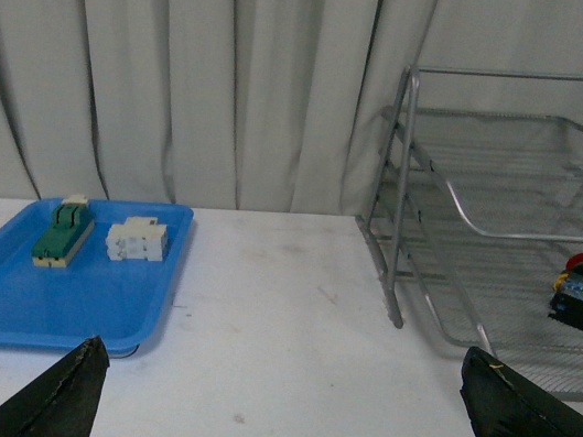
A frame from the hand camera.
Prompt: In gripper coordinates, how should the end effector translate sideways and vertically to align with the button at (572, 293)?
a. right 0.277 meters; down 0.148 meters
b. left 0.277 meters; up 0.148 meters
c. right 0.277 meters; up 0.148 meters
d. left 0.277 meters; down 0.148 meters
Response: a

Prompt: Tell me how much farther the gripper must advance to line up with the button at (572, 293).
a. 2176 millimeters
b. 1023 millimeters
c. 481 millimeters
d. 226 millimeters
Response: d

